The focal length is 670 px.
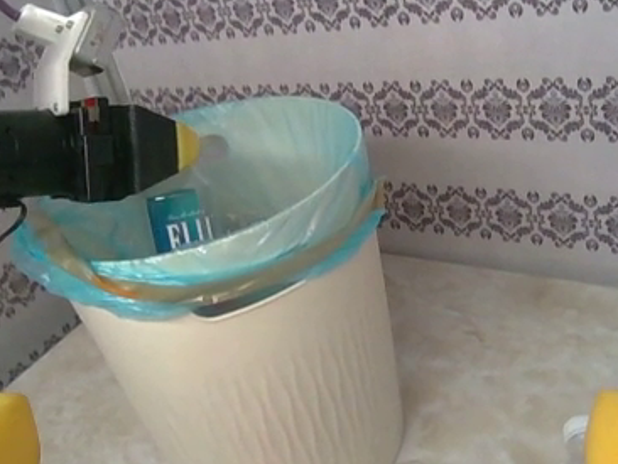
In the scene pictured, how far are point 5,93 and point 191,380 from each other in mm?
574

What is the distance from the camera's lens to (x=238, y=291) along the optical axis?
422 mm

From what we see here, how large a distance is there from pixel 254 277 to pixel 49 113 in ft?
0.547

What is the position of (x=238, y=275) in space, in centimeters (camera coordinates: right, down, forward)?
(-4.3, 2.7, 41.5)

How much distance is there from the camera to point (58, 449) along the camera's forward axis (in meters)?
0.719

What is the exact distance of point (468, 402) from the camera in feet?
2.111

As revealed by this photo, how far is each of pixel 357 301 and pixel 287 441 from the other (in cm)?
11.6

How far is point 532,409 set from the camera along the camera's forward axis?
0.619 meters

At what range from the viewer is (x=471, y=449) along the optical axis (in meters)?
0.598

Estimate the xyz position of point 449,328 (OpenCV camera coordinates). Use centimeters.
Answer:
(15.3, 10.4, 73.4)

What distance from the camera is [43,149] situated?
15.97 inches

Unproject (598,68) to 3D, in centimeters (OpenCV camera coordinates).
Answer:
(27.7, -15.6, 62.1)

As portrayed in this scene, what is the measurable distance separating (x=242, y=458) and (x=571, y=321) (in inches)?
15.02

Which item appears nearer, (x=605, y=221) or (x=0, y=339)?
(x=605, y=221)

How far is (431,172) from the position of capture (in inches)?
30.94

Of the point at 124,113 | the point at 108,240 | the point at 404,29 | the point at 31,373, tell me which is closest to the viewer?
the point at 124,113

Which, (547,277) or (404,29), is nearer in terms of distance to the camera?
(404,29)

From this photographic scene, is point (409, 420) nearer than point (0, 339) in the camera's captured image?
Yes

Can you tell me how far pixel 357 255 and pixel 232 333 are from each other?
106mm

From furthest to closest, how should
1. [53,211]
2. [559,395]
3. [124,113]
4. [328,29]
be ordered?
[328,29] → [559,395] → [53,211] → [124,113]

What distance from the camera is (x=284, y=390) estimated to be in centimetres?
48.0

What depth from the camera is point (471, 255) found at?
0.821m

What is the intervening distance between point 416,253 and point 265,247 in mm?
484
